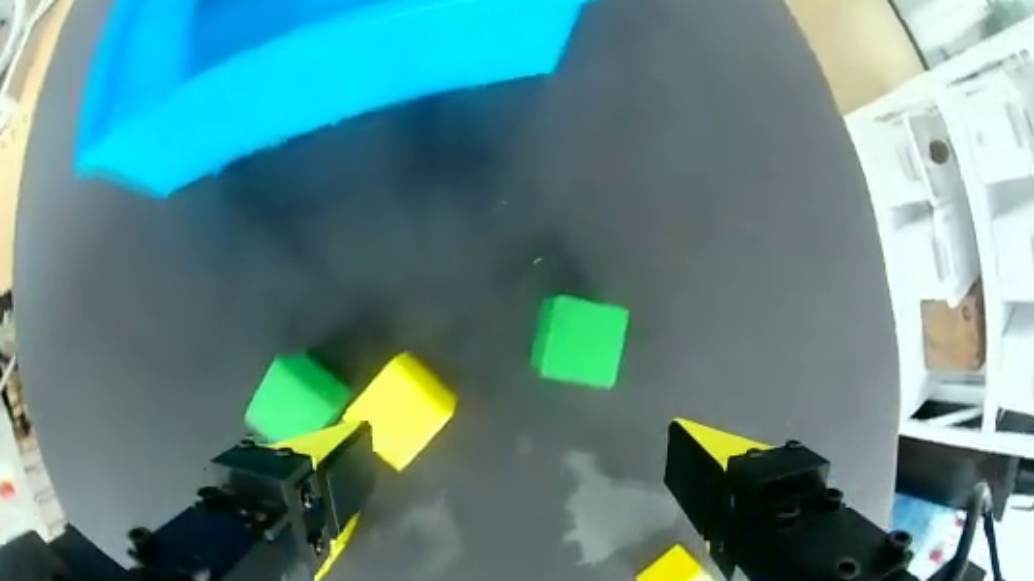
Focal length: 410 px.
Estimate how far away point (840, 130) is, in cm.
20.8
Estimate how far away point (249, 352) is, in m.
0.15
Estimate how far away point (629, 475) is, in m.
0.17
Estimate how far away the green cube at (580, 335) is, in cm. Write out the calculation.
Actual size ≈ 3.1 cm
Opposite edges: (571, 382), (588, 299)
Size in the image = √((588 − 571)² + (382 − 299)²) = 85 px
Distance = focal length × actual size ÷ size in the image = 410 × 3.1 ÷ 85 = 15.0 cm
